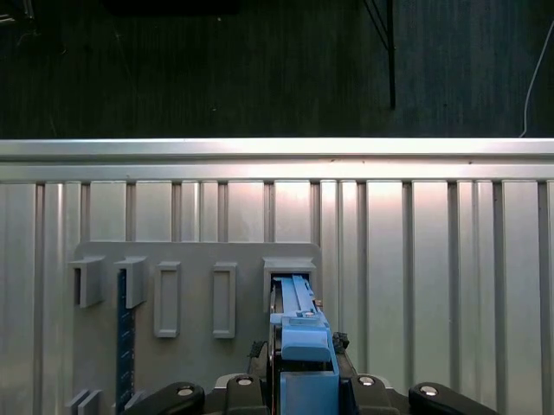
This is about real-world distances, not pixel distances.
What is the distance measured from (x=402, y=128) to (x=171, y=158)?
1.000 meters

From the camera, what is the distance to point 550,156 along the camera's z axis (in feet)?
0.973

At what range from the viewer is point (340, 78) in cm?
113.1

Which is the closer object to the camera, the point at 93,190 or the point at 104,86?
the point at 93,190

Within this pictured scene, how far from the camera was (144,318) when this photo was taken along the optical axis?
0.283m

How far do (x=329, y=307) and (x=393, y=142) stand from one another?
0.501 ft

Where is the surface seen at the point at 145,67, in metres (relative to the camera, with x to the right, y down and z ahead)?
(-0.436, -0.477, 1.128)

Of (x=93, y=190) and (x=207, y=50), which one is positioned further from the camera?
(x=207, y=50)

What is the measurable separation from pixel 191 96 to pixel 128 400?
3.340ft

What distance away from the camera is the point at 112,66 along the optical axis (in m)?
1.129

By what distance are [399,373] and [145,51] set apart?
1.203m

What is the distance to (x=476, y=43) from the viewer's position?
115.2cm

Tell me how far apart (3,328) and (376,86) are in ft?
3.729

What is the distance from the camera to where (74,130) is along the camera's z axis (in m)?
1.125

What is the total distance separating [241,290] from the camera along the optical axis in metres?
0.282

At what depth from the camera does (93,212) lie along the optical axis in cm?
29.2

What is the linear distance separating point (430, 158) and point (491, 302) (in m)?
0.135

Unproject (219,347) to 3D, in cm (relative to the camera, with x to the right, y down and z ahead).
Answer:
(-4.8, 11.2, 28.1)

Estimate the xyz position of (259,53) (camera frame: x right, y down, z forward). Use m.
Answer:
(-0.060, -0.526, 1.132)

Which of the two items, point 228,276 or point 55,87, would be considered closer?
point 228,276

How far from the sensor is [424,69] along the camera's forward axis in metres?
1.142
